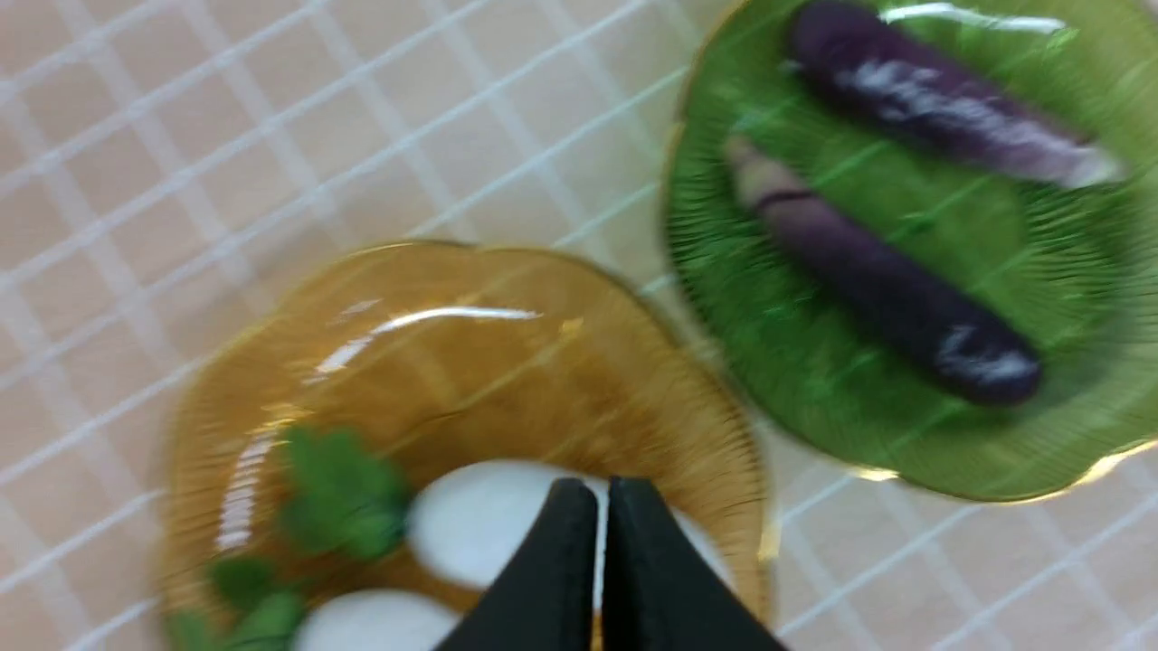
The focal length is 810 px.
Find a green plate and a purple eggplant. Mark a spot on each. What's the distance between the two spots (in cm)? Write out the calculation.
Green plate: pixel (1047, 250), depth ≈ 38.7 cm
Purple eggplant: pixel (878, 73), depth ≈ 34.5 cm
Offset across the image ≈ 11.7 cm
Depth offset = 38.7 - 34.5 = 4.2 cm
Straight-line distance = √(offset across the image² + depth offset²) = √(11.7² + 4.2²) = 12.4 cm
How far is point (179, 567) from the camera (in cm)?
32.1
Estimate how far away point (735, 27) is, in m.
0.359
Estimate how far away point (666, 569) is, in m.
0.089
